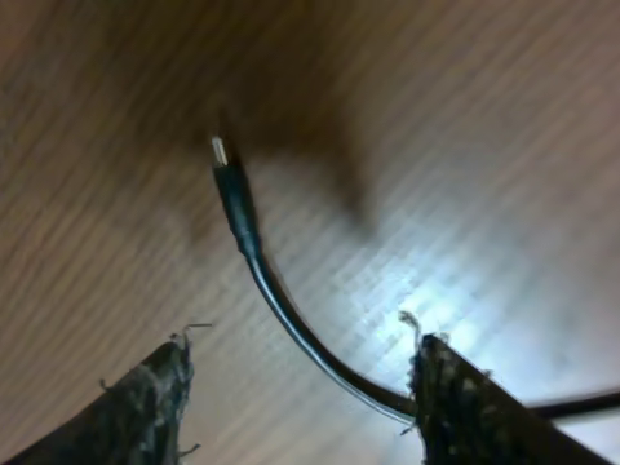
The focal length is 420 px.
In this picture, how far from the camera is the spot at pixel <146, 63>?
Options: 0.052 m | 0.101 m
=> 0.101 m
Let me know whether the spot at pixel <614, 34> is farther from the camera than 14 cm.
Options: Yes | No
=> No
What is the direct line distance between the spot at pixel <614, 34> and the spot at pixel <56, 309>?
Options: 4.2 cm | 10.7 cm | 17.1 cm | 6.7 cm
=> 17.1 cm
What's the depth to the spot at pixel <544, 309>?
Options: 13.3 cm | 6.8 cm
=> 13.3 cm
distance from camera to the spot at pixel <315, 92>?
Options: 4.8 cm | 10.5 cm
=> 10.5 cm
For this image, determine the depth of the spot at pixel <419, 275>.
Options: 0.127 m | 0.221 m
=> 0.127 m
